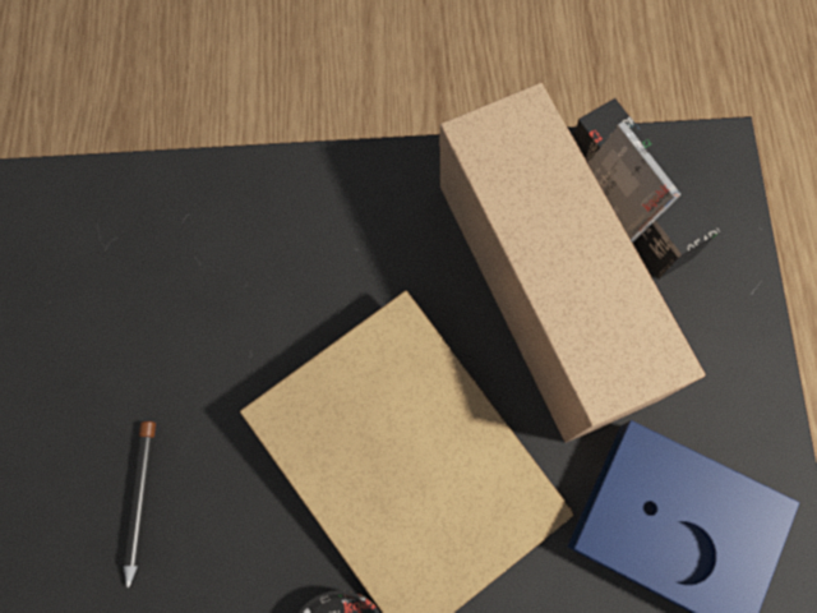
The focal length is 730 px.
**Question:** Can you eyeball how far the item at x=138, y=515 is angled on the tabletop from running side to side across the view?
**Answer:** 88°

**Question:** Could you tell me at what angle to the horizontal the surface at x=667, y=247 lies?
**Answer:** 89°

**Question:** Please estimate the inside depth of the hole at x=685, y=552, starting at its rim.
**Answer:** 1 centimetre

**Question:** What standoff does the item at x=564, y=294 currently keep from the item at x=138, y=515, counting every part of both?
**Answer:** 26 centimetres

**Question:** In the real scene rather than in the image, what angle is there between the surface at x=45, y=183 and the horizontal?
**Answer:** 0°

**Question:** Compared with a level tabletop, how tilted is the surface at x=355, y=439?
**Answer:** 9°

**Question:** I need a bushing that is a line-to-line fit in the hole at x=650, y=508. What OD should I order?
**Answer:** 1 centimetre

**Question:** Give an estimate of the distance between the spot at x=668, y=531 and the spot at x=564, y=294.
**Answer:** 17 centimetres

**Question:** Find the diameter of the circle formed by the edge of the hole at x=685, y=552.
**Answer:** 4 centimetres

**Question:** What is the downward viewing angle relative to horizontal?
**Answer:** 74°

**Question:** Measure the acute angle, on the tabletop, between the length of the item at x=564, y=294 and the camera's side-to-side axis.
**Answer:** 67°

